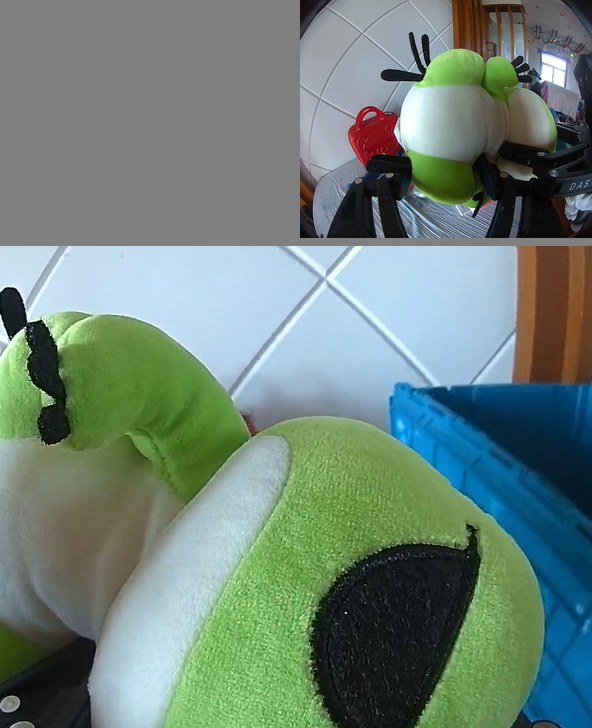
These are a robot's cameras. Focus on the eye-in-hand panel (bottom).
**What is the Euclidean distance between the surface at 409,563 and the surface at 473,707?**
About 3.2 cm

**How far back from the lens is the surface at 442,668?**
About 6.7 cm

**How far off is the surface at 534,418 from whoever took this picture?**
About 54.5 cm

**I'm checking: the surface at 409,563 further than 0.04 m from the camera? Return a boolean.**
True

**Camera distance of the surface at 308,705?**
About 6.4 cm

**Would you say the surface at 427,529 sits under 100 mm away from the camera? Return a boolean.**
True

